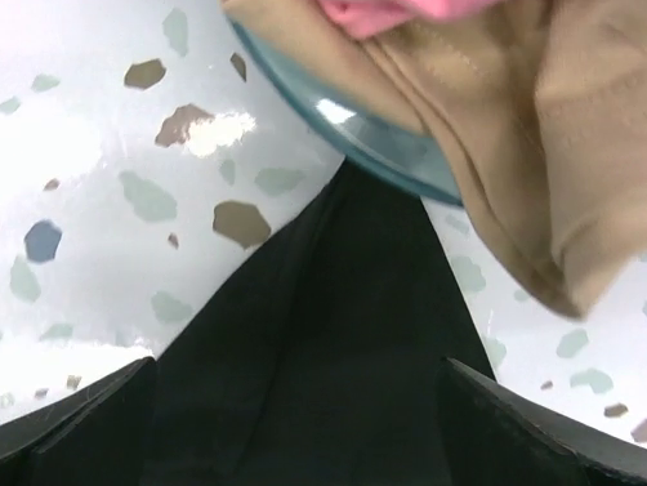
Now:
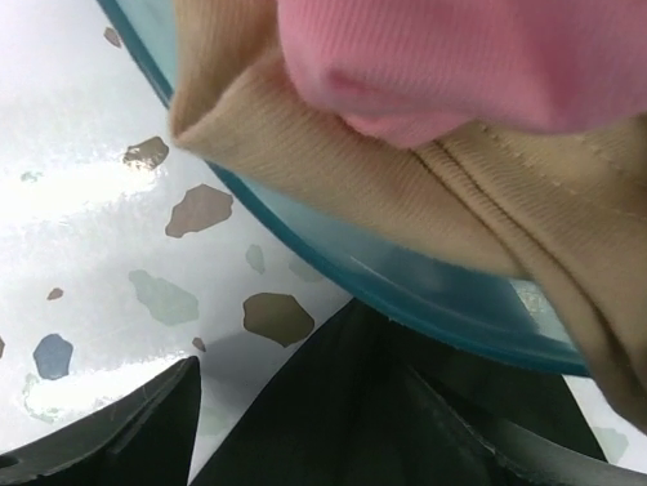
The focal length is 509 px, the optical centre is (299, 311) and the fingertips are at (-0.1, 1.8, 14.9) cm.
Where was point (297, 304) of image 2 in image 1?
[258, 213]
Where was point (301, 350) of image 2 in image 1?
[256, 254]
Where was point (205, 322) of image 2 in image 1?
[181, 222]
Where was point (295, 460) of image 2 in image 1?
[245, 344]
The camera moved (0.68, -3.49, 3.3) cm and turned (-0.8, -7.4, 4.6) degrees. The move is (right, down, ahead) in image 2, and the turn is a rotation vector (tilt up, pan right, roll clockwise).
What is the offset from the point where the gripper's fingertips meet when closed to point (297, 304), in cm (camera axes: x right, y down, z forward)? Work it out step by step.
Match in image 1: (258, 213)
Lens distortion: small
With the camera's turn undone = (258, 213) rotated by (0.8, 7.4, -4.6) degrees = (316, 207)
Parallax in y = 207 - 304 = -97 px
Pixels from centre = 207 - 311 = -104 px
Depth = (focal length * move down - pixels from centre * move ahead) / parallax = (509 * (-3.49) - (-104) * 3.3) / (-97) = (-1776.41 - (-343.2)) / (-97) = -1433.21 / (-97) = 14.8 cm
Right of the camera = (x - centre x) * depth / focal length = (297 - 299) * 14.8 / 509 = -0.1 cm
Down from the camera = (y - centre y) * depth / focal length = (304 - 311) * 14.8 / 509 = -0.2 cm
Offset = (right, down, depth) - fingertips = (-0.1, -0.2, 14.8) - (-0.1, 1.8, 14.9) = (0.0, -2.0, -0.1) cm
If I closed now, would that point be between the fingertips? maybe
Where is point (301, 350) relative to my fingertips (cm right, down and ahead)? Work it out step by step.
Match in image 1: (256, 254)
Lens distortion: small
With the camera's turn undone = (256, 254) rotated by (0.8, 7.4, -4.6) degrees = (317, 248)
Parallax in y = 248 - 350 = -102 px
Pixels from centre = 248 - 311 = -63 px
Depth = (focal length * move down - pixels from centre * move ahead) / parallax = (509 * (-3.49) - (-63) * 3.3) / (-102) = (-1776.41 - (-207.9)) / (-102) = -1568.51 / (-102) = 15.4 cm
Right of the camera = (x - centre x) * depth / focal length = (301 - 299) * 15.4 / 509 = 0.1 cm
Down from the camera = (y - centre y) * depth / focal length = (350 - 311) * 15.4 / 509 = 1.2 cm
Offset = (right, down, depth) - fingertips = (0.1, 1.2, 15.4) - (-0.1, 1.8, 14.9) = (0.2, -0.6, 0.5) cm
If I closed now, would that point be between the fingertips? maybe
